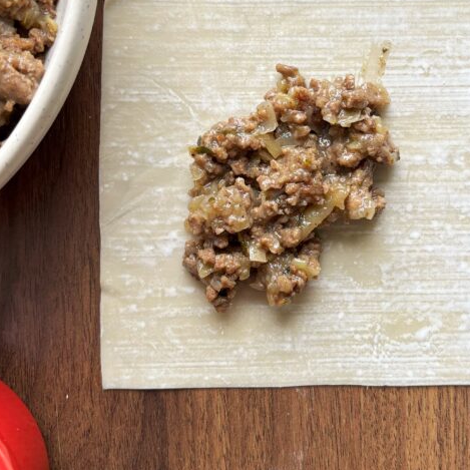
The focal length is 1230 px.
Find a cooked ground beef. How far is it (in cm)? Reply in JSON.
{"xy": [284, 183], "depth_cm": 26.3}
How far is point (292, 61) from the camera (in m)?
0.273
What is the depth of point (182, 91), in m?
0.272
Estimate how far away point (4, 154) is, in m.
0.235
